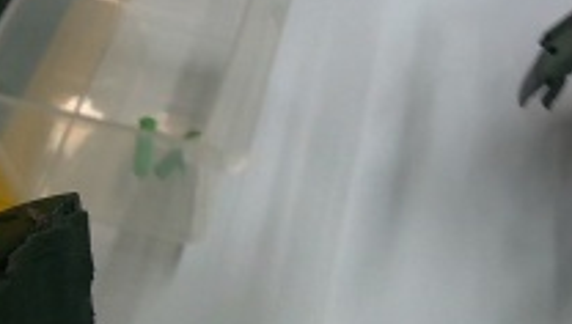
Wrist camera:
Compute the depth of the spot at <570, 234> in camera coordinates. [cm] It's 28.1 centimeters away.
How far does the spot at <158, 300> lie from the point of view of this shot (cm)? It's roughly 24.7 centimeters from the lens.
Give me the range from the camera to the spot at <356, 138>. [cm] 29.7 centimeters, roughly.
